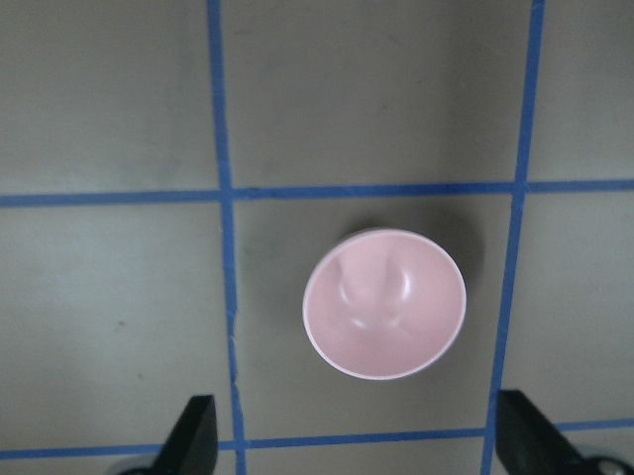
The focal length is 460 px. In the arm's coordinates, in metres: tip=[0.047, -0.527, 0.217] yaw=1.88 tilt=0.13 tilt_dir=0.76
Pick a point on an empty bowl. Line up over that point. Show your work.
Empty bowl: pixel (385, 304)
Going straight down, the gripper lands at: (323, 266)
Offset right in the picture ≈ 0.053 m
Offset up in the picture ≈ -0.047 m
Picture right, in the arm's axes = (cos(yaw), sin(yaw)) = (cos(1.88), sin(1.88)) = (-0.304, 0.953)
Picture up, in the arm's axes = (-sin(yaw), cos(yaw)) = (-0.953, -0.304)
Move = offset right × picture right + offset up × picture up = 0.053 × (-0.304, 0.953) + (-0.047) × (-0.953, -0.304) = (0.029, 0.065) m
Goal = tip + move = (0.047, -0.527) + (0.029, 0.065) = (0.076, -0.462) m
Distance to move = √(0.029² + 0.065²) = 0.071 m
Already lined up (within 0.02 m)? 0.071 ≥ 0.02, so no
